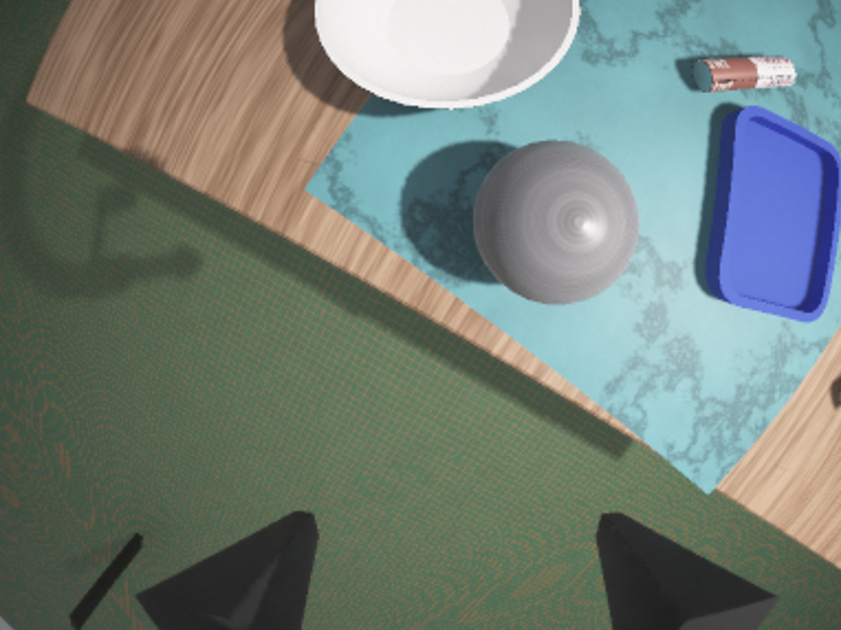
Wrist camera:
How far ahead of the fingertips is the ball, measured along the gripper's pointing direction, in inches? Answer in JSON. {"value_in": 2.2}
If the jaws kept going straight ahead, would they pass within 2 in of the ball? Answer in JSON. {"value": false}
Check the wrist cam and decide if the hand goes up or down to aim at the battery located at (743, 73). Answer in JSON. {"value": "up"}
Distance from the end of the fingers to the bowl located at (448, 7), please. (in inches) Answer in JSON. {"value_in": 8.6}
